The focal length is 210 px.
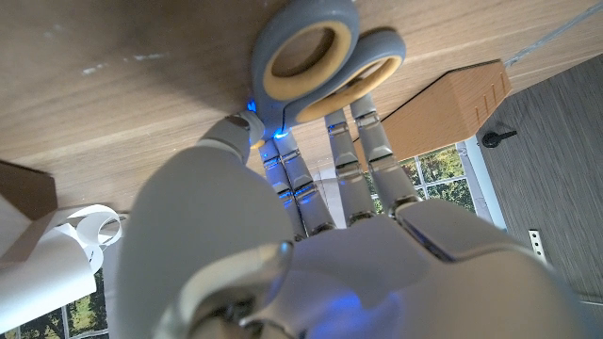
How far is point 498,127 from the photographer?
4.024ft

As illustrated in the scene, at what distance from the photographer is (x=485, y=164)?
1.320 m

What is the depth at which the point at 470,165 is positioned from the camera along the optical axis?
1338 mm

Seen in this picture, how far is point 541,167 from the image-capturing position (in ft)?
3.640
